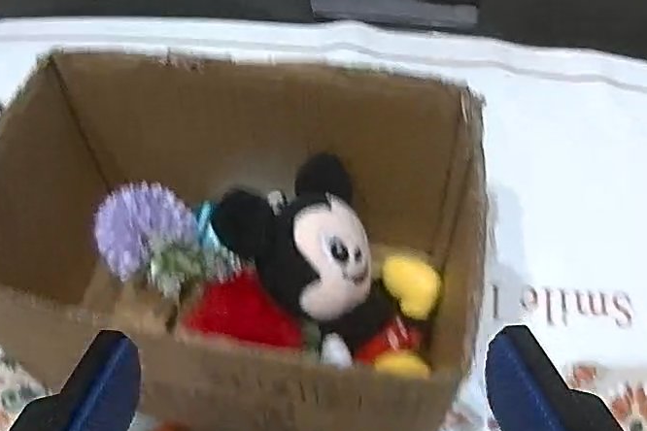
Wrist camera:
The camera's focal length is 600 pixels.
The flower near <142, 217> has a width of 5.7 cm.
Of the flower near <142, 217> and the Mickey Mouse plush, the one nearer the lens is the Mickey Mouse plush.
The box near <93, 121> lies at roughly 34.6 cm from the camera.
